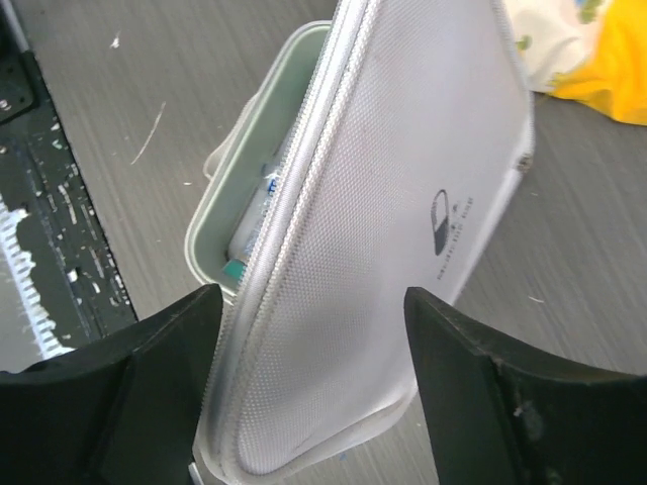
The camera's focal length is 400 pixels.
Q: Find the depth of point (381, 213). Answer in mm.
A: ~163 mm
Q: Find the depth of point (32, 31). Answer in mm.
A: ~475 mm
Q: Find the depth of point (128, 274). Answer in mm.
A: ~449 mm
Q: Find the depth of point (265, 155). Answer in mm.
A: ~406 mm
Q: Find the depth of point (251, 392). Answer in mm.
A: ~129 mm
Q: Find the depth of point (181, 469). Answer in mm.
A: ~110 mm
